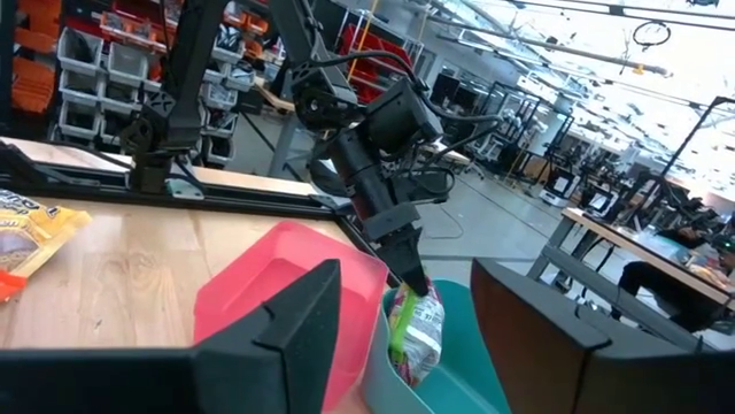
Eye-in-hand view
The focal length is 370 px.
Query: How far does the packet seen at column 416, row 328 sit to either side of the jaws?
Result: right: 3.8 cm
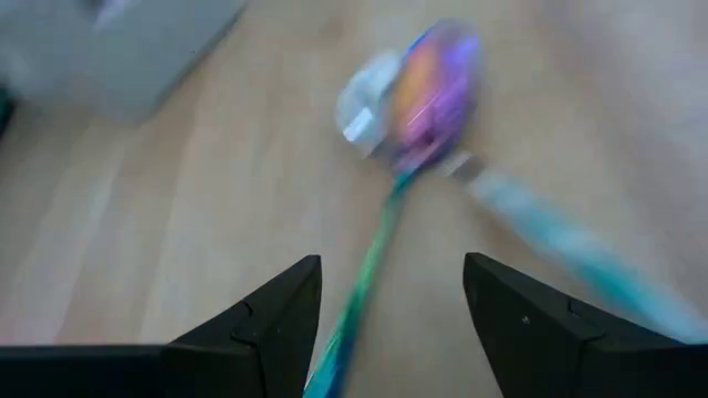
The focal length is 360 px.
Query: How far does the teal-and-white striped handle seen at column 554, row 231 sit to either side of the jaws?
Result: right: 5.5 cm
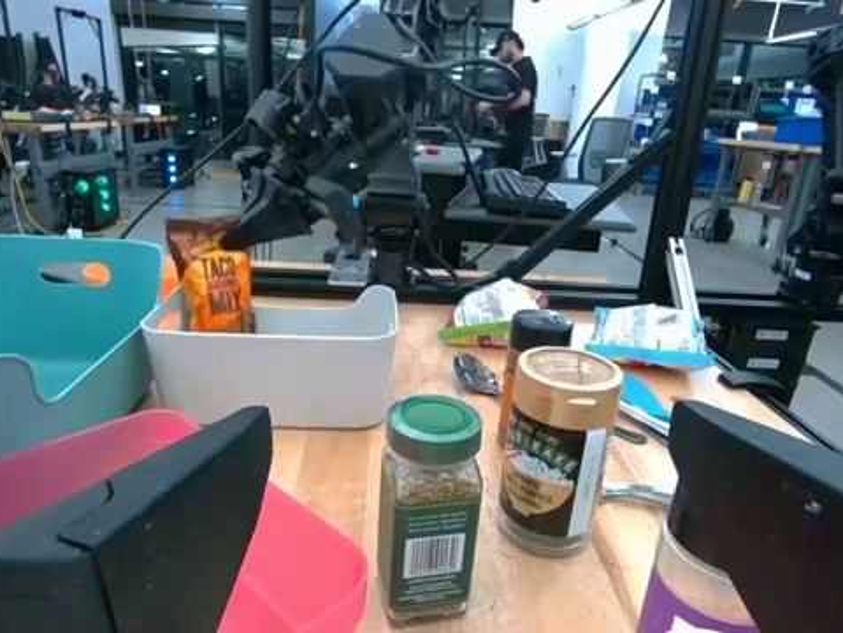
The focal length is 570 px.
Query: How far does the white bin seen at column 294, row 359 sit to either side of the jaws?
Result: left: 10.0 cm
